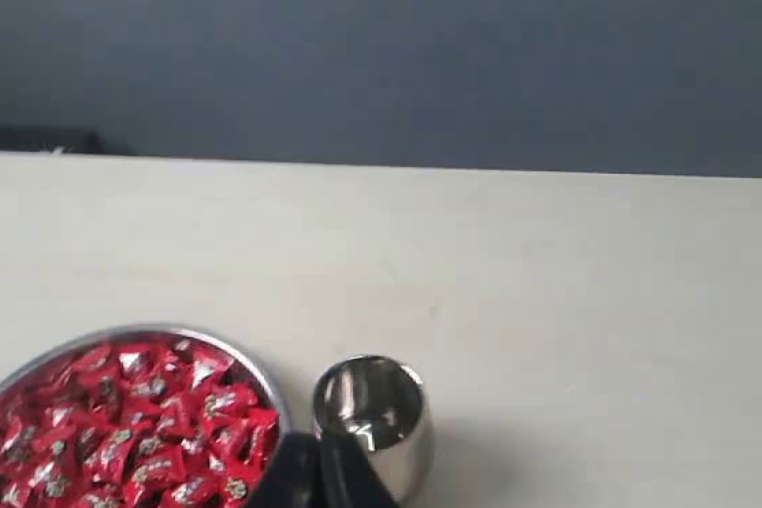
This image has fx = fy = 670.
Operator check: the small steel cup at (x=368, y=397) left or right of TCP?
Answer: right
How far from the tips of my gripper is the red candy at (x=112, y=466)?
Answer: 34.5cm
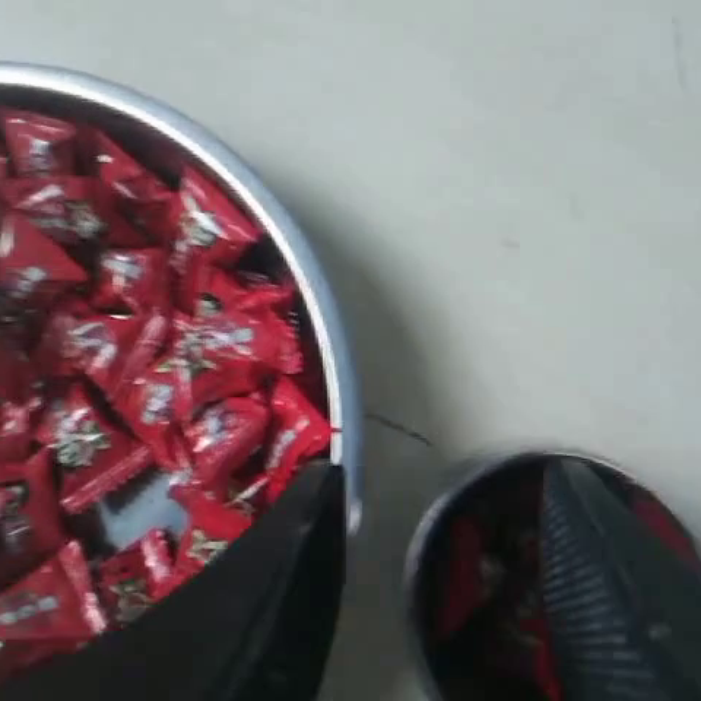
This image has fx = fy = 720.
Operator check: the red candy at (x=97, y=459) left or right of TCP?
Answer: left
How far from the tips of my gripper is the steel bowl at (x=165, y=139)?
Answer: 15.8cm
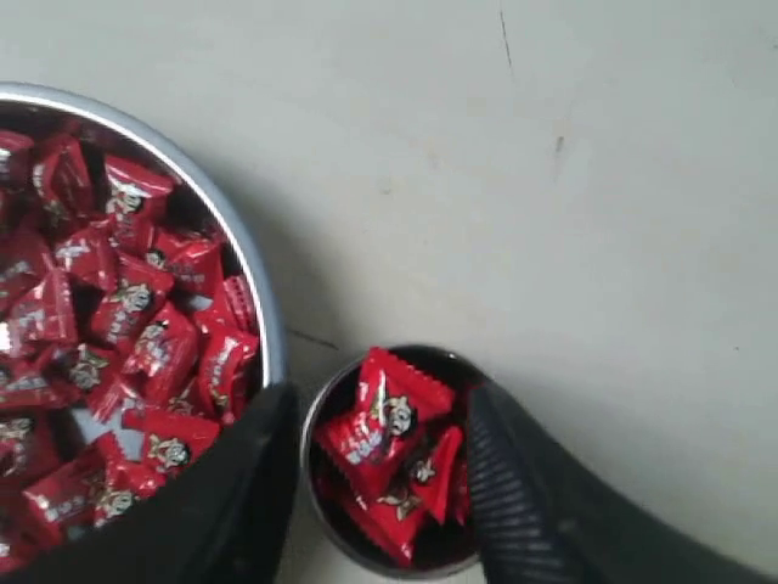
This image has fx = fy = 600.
Operator check: the wide steel bowl at (x=33, y=110) left or right of TCP?
Answer: left
How far from the tips of my gripper is the red candy at (x=125, y=310)?
Answer: 15.9cm
